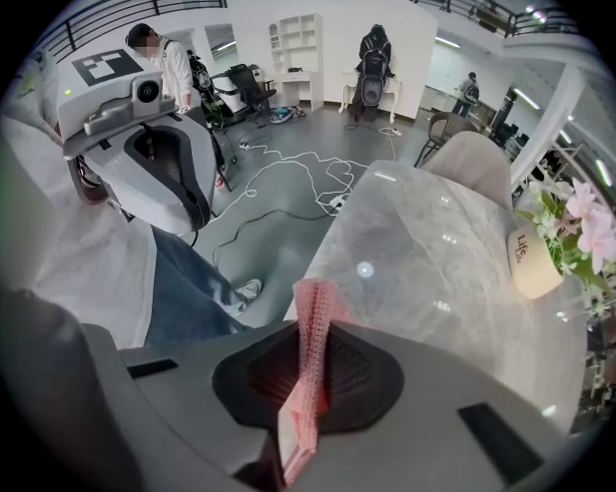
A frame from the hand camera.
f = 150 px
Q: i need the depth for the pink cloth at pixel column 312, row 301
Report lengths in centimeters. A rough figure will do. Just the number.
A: 9
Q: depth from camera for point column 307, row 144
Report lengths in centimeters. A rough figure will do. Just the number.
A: 167
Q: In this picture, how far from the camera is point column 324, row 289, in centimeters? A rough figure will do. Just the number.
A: 9
